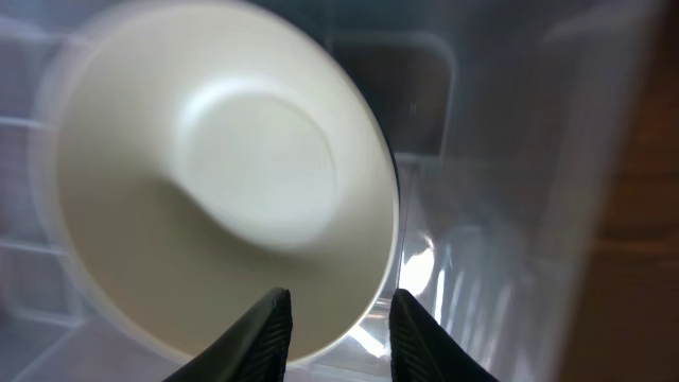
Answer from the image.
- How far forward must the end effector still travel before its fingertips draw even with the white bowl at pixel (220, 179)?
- 14.1 cm.
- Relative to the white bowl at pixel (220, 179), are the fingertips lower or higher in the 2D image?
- Lower.
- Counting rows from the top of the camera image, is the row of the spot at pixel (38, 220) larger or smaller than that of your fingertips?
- Smaller.
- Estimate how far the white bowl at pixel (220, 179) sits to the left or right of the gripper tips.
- 7.9 cm to the left.
